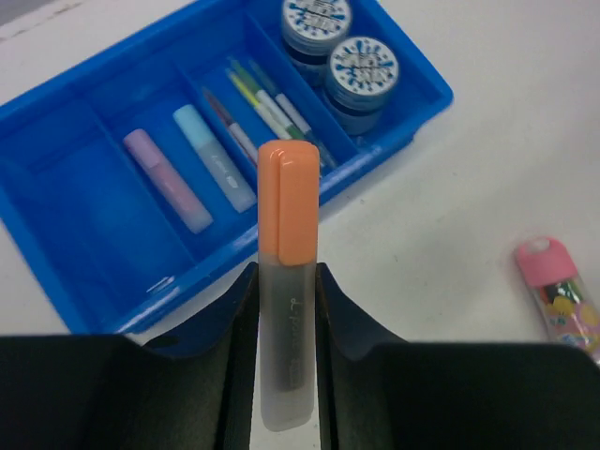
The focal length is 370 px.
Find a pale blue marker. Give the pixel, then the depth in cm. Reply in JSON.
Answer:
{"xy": [214, 157], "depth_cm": 34.4}

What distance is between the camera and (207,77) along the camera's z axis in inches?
14.74

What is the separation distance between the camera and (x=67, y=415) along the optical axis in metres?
0.031

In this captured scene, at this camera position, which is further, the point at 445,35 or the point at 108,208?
the point at 445,35

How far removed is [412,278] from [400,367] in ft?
1.107

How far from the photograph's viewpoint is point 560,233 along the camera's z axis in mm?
376

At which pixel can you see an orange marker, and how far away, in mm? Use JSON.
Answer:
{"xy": [289, 234], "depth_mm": 140}

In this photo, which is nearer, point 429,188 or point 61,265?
point 61,265

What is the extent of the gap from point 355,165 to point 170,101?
0.691ft

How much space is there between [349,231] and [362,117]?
108 mm

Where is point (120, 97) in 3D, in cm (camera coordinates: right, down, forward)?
(-16.9, -11.8, 33.0)

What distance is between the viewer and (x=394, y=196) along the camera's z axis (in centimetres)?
37.1

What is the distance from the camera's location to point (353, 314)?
92 mm

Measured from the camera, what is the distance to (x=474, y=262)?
363 mm

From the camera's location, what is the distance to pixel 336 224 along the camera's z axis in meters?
0.361

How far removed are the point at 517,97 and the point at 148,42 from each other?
38.3cm

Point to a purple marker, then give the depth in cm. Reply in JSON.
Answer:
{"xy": [169, 180], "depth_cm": 33.6}

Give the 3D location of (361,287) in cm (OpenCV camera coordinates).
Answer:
(5.3, 5.7, 35.0)

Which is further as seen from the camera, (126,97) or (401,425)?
(126,97)

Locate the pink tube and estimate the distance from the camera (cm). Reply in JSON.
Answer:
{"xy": [562, 295], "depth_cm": 32.4}

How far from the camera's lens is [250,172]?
0.343 m
